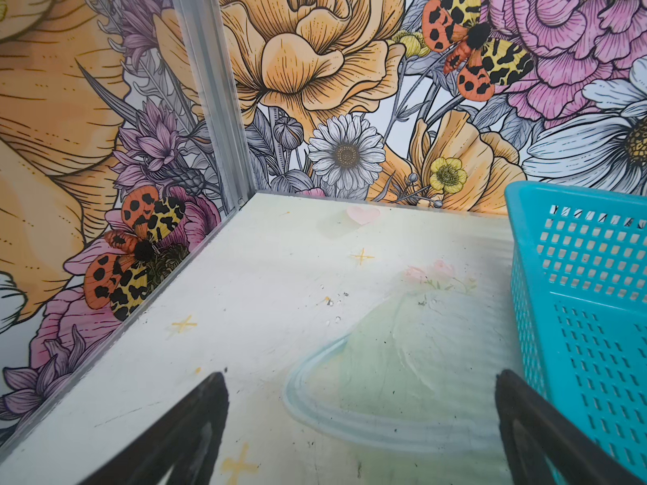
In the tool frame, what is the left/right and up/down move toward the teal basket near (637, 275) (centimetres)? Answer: right 27.6 cm, then down 6.8 cm
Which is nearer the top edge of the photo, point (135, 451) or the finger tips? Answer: the finger tips
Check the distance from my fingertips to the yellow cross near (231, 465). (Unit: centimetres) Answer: 14.9 cm
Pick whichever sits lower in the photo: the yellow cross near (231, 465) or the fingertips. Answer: the yellow cross near (231, 465)
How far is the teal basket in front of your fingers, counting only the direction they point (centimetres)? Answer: 16.0 cm
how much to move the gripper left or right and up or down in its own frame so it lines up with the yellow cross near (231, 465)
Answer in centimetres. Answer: left 8.4 cm, then down 11.8 cm
